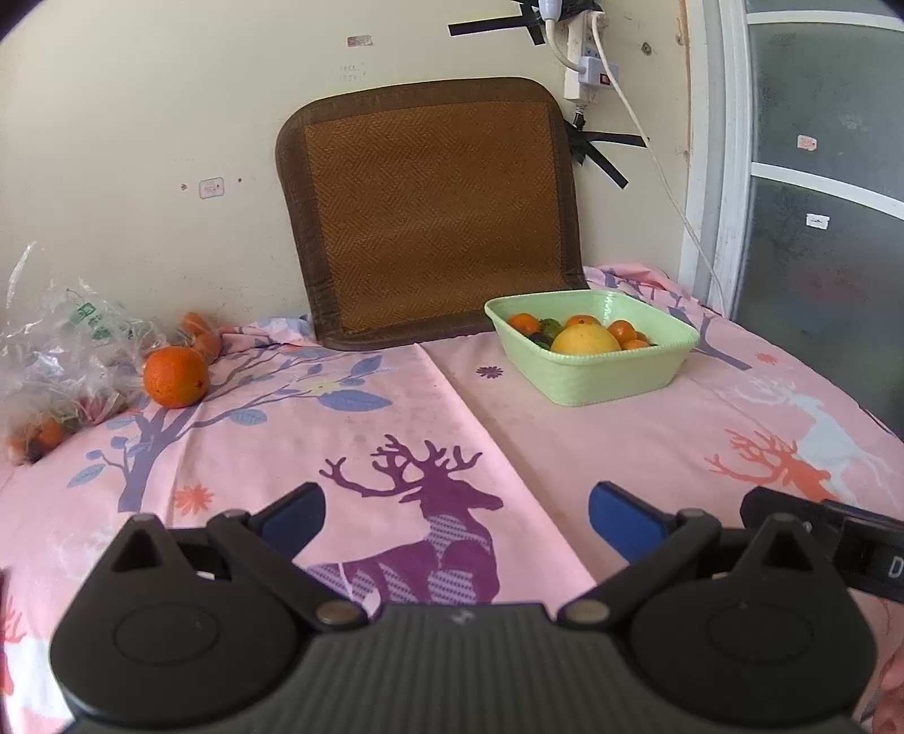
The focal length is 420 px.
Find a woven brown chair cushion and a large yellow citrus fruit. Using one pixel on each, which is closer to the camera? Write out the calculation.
Woven brown chair cushion: pixel (431, 200), depth ≈ 50.5 cm
Large yellow citrus fruit: pixel (579, 337), depth ≈ 33.2 cm
Compare the depths: 33.2 < 50.5
Answer: large yellow citrus fruit
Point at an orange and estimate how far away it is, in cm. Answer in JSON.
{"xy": [177, 380], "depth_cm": 33.8}
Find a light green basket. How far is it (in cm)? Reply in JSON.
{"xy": [594, 378], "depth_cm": 32.4}
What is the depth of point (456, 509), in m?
0.249
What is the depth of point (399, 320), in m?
0.547
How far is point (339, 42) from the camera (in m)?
0.377
